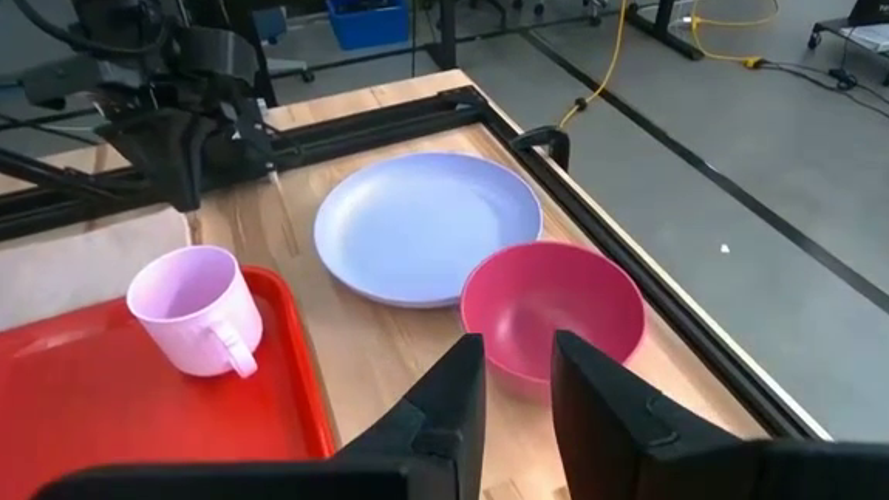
### In the real world, how long is the pink cup at (x=190, y=335)? Measure in centimeters. Reply in plain English.
11.5 centimeters.

### Is the dark pink bowl at (x=544, y=287) farther from the camera than the pink cup at (x=190, y=335), or is it the other way around? Reply in plain English.
Farther: the dark pink bowl

### I'm wondering how far the plate at (x=432, y=209) is from the dark pink bowl at (x=544, y=287). Measure in centimeters. Reply in plain English.
Straight line: 21.0 centimeters.

